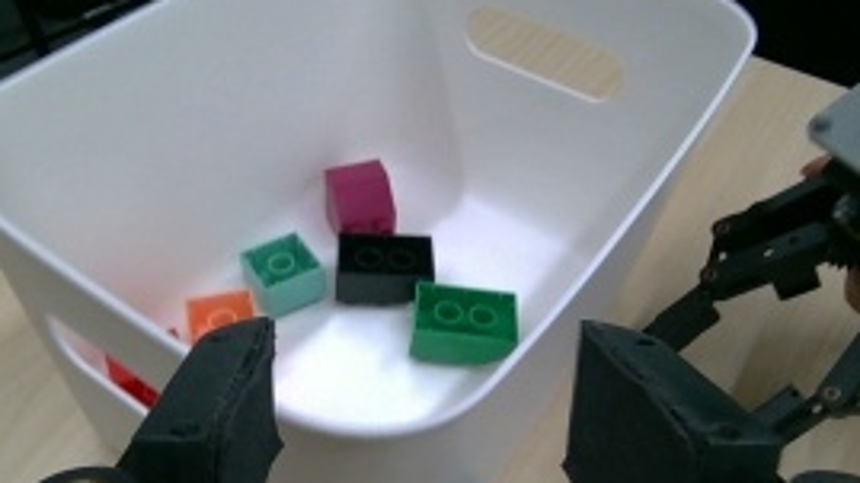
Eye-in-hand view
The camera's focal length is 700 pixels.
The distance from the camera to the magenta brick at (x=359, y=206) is 36.6 centimetres.
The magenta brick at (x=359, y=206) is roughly 3.5 centimetres across.
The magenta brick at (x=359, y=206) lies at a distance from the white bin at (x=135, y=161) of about 12.9 centimetres.
